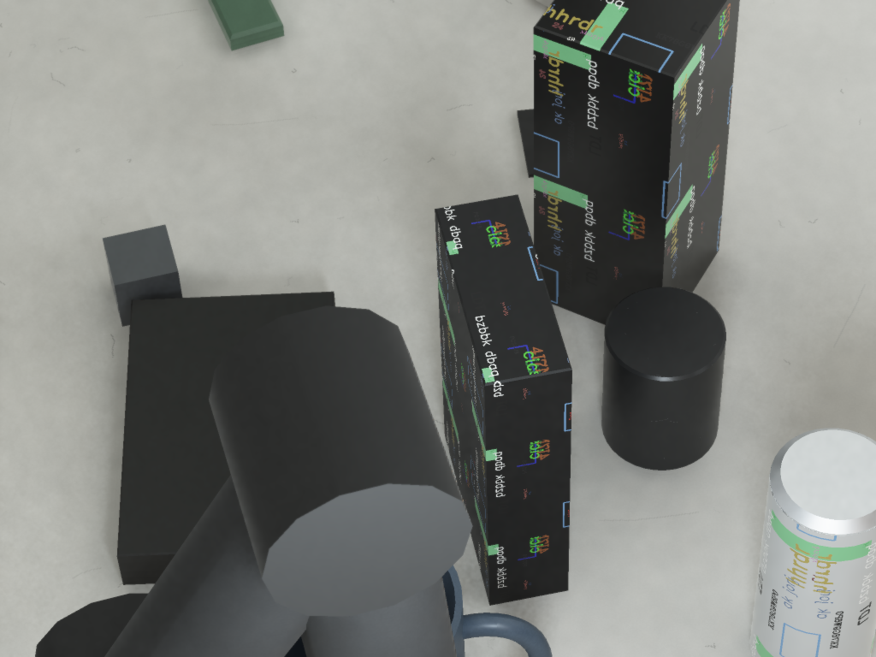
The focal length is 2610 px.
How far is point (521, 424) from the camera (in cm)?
107.4
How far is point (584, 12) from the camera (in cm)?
114.9
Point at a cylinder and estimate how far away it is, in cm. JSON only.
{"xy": [662, 377], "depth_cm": 116.6}
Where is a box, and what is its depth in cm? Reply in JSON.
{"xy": [630, 145], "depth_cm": 116.9}
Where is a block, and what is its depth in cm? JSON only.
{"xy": [141, 268], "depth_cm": 126.6}
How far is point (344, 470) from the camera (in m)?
0.698
